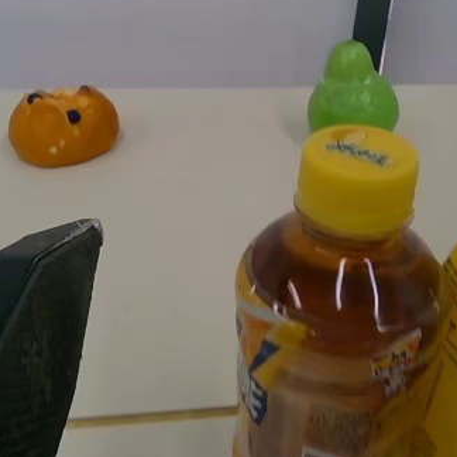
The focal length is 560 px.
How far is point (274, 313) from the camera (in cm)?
14.4
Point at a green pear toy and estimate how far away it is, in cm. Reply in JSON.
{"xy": [353, 95], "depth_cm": 44.2}
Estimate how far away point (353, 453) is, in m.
0.158
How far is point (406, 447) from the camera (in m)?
0.178
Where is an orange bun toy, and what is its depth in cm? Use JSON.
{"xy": [62, 127], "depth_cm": 41.6}
